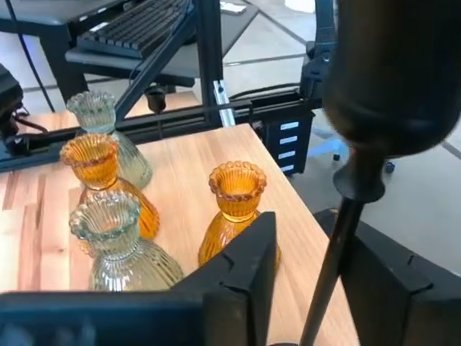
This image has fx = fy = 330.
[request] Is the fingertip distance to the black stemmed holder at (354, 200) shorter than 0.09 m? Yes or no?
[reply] yes
